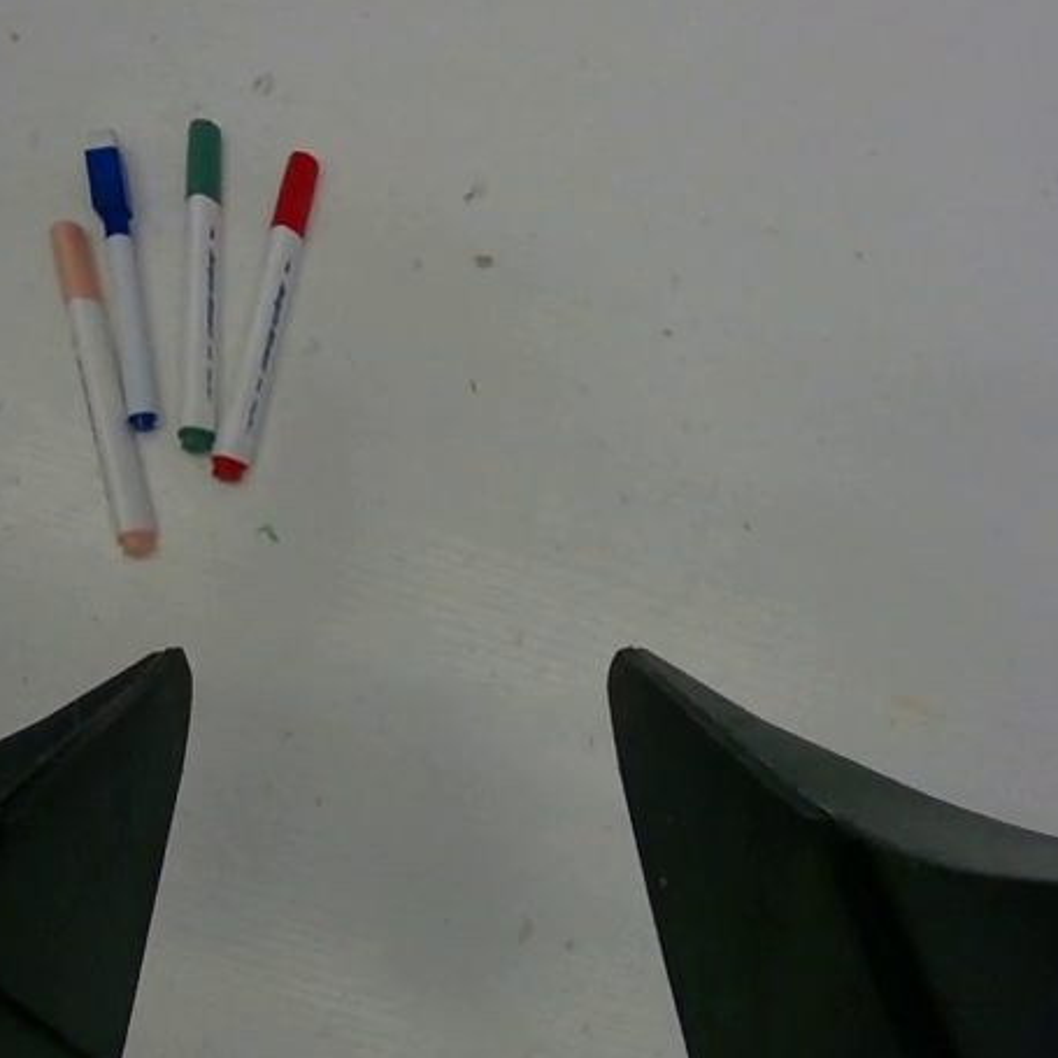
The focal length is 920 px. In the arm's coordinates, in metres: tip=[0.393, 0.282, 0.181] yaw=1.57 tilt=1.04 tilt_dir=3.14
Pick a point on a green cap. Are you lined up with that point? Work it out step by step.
Green cap: at (205, 138)
Where the gripper would land, going straight down: (405, 657)
Gap right in the picture ≈ -0.073 m
Gap up in the picture ≈ 0.186 m
Picture right, in the arm's axes = (cos(yaw), sin(yaw)) = (cos(1.57), sin(1.57)) = (0.001, 1.000)
Picture up, in the arm's axes = (-sin(yaw), cos(yaw)) = (-1.000, 0.001)
Move = gap right × picture right + gap up × picture up = -0.073 × (0.001, 1.000) + 0.186 × (-1.000, 0.001) = (-0.186, -0.073) m
New position = tip + move = (0.393, 0.282) + (-0.186, -0.073) = (0.207, 0.209) m
Distance to move = √((-0.186)² + (-0.073)²) = 0.200 m
Lined up (within 0.02 m)? 0.200 ≥ 0.02, so no
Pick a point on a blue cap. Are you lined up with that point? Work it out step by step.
Blue cap: at (105, 166)
Where the gripper would land, going straight down: (405, 657)
Gap right in the picture ≈ -0.107 m
Gap up in the picture ≈ 0.173 m
Picture right, in the arm's axes = (cos(yaw), sin(yaw)) = (cos(1.57), sin(1.57)) = (0.001, 1.000)
Picture up, in the arm's axes = (-sin(yaw), cos(yaw)) = (-1.000, 0.001)
Move = gap right × picture right + gap up × picture up = -0.107 × (0.001, 1.000) + 0.173 × (-1.000, 0.001) = (-0.173, -0.107) m
New position = tip + move = (0.393, 0.282) + (-0.173, -0.107) = (0.220, 0.175) m
Distance to move = √((-0.173)² + (-0.107)²) = 0.203 m
Lined up (within 0.02 m)? 0.203 ≥ 0.02, so no
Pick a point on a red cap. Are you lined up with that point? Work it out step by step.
Red cap: at (298, 189)
Where the gripper would land, going straight down: (405, 657)
Gap right in the picture ≈ -0.039 m
Gap up in the picture ≈ 0.168 m
Picture right, in the arm's axes = (cos(yaw), sin(yaw)) = (cos(1.57), sin(1.57)) = (0.001, 1.000)
Picture up, in the arm's axes = (-sin(yaw), cos(yaw)) = (-1.000, 0.001)
Move = gap right × picture right + gap up × picture up = -0.039 × (0.001, 1.000) + 0.168 × (-1.000, 0.001) = (-0.168, -0.039) m
New position = tip + move = (0.393, 0.282) + (-0.168, -0.039) = (0.225, 0.243) m
Distance to move = √((-0.168)² + (-0.039)²) = 0.172 m
Lined up (within 0.02 m)? 0.172 ≥ 0.02, so no
